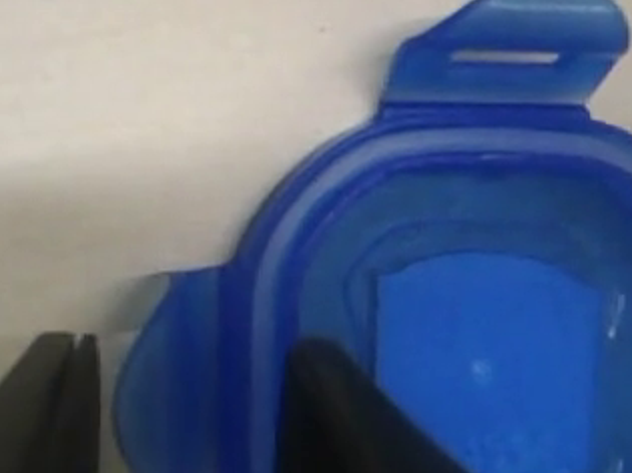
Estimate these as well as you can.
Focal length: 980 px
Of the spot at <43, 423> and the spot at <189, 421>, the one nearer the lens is the spot at <43, 423>.
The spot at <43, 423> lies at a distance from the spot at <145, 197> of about 59 mm.
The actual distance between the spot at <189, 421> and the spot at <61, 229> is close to 34 mm.
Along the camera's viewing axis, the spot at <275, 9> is 151 mm out.
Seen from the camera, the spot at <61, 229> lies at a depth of 143 mm.
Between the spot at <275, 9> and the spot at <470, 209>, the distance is 44 mm.
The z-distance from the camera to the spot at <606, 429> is 167 mm.
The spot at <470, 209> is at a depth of 160 mm.
